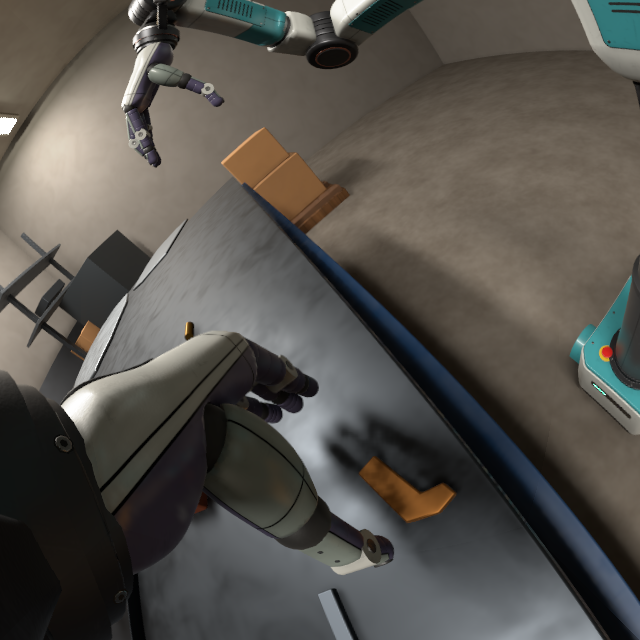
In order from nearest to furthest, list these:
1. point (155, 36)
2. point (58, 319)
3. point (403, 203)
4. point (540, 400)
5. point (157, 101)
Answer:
point (155, 36) → point (540, 400) → point (403, 203) → point (157, 101) → point (58, 319)

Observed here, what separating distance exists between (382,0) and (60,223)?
214.46 inches

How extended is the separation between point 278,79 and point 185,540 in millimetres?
5155

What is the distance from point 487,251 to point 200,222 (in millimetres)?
1346

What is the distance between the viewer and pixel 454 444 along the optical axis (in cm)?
15.0

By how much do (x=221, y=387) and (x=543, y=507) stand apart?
0.23 meters

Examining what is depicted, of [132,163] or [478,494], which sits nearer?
[478,494]

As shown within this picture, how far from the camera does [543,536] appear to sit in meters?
0.13

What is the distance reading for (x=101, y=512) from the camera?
0.115 feet

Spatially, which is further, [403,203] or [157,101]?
[157,101]

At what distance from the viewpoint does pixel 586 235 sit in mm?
937

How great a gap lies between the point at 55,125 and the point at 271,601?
222.77 inches

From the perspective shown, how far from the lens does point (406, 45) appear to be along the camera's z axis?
3699mm

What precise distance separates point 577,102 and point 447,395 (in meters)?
2.87

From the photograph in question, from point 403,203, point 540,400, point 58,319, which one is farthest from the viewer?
point 58,319

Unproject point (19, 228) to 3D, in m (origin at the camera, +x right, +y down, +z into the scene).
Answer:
(-5.023, -1.530, 3.136)

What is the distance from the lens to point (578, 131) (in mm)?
1221

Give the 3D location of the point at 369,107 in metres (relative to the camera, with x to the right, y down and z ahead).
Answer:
(0.836, -3.587, 4.224)

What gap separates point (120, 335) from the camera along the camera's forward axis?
1047mm

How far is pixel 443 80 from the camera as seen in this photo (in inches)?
131.08

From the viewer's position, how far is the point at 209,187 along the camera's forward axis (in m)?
4.16

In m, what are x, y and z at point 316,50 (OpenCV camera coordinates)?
(-0.006, -0.465, 0.380)
